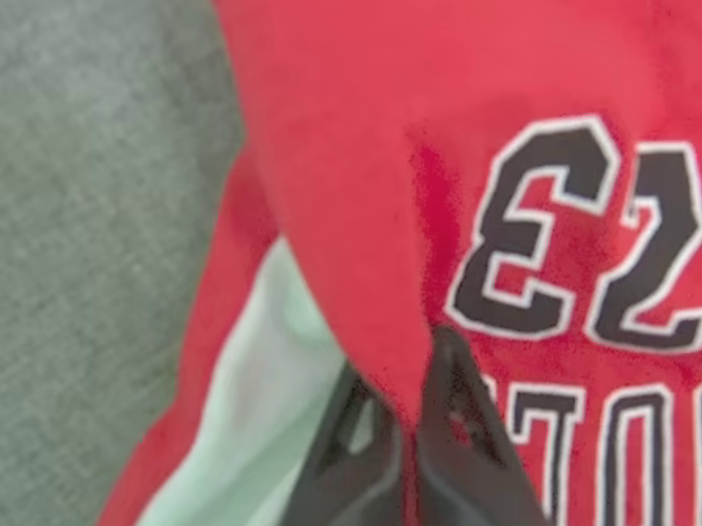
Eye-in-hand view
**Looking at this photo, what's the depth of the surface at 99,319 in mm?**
103 millimeters

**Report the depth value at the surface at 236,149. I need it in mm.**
108 millimeters

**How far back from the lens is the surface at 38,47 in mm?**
103 millimeters

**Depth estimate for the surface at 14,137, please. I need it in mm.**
101 millimeters

